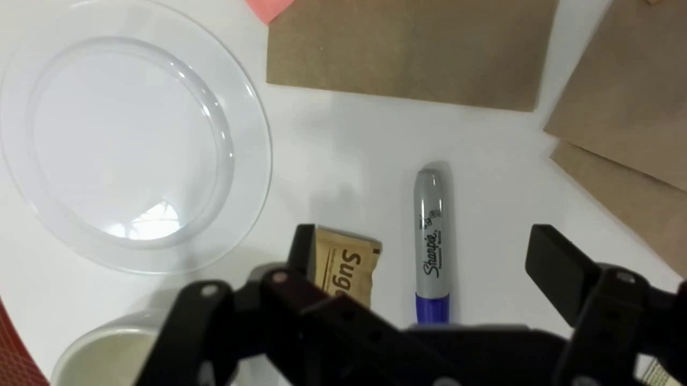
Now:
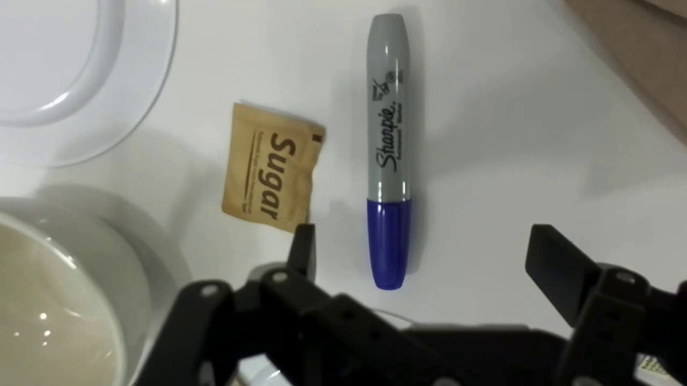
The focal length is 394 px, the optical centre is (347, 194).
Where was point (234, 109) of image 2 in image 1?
hidden
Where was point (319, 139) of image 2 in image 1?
[377, 252]
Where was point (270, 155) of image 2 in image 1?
[342, 265]
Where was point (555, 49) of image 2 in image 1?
[546, 187]
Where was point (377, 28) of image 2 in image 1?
[421, 179]
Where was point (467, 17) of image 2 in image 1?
[483, 168]
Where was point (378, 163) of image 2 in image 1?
[424, 271]
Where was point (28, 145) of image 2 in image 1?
[152, 260]
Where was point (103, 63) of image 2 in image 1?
[216, 204]
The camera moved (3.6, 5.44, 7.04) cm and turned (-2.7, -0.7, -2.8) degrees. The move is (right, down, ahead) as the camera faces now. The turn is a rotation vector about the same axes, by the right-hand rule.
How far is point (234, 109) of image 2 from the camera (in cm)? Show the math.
Match in image 1: hidden, so can't triangulate
Estimated depth ≈ 19.5 cm
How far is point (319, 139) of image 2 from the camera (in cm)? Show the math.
Match in image 1: (377, 252)
Lens distortion: small
With the camera's turn undone = (377, 252) rotated by (2.7, 0.7, 2.8) degrees = (379, 235)
Disparity in y = 235 − 139 = 96 px
Pixels from centre = 235 − 194 = 41 px
Depth = (focal length × move down − pixels from centre × move ahead) / disparity = (394 × 5.44 − 41 × 7.04) / 96 = (2143.36 − 288.64) / 96 = 1854.72 / 96 = 19.3 cm
